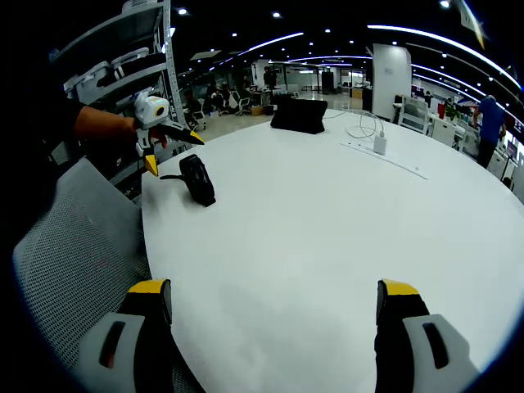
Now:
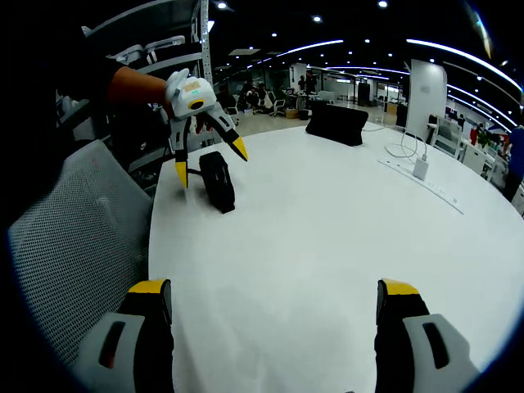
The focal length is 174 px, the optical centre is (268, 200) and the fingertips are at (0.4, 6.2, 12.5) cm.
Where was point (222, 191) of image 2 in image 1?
[203, 187]
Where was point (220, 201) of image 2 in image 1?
[202, 196]
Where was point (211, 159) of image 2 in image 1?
[189, 161]
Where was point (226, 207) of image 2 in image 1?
[208, 200]
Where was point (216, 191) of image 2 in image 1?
[197, 188]
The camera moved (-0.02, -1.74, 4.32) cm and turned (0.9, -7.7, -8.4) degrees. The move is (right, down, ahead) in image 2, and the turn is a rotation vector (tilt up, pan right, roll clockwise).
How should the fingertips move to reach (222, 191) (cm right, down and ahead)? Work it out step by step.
In image 1: (203, 187)
Lens distortion: small
Without the rotation = (203, 187) rotated by (-0.9, 7.7, 8.4) degrees = (231, 183)
Disparity in x = 231 - 222 = 9 px, too small to triangulate
Estimated depth: about 27.9 cm
Right of the camera: about -7.6 cm
Down from the camera: about -1.6 cm
From the fingertips = (right, down, depth) - fingertips = (-7.6, -1.6, 27.9) - (0.4, 6.2, 12.5) = (-8.0, -7.8, 15.4) cm
Is that point where the fingertips would close? no
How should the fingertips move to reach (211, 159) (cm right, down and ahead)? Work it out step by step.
In image 1: (189, 161)
Lens distortion: too large to triangulate
Estimated depth: about 27.6 cm
Right of the camera: about -9.6 cm
Down from the camera: about -7.0 cm
From the fingertips = (right, down, depth) - fingertips = (-9.6, -7.0, 27.6) - (0.4, 6.2, 12.5) = (-10.0, -13.2, 15.1) cm
Is that point where the fingertips would close? no
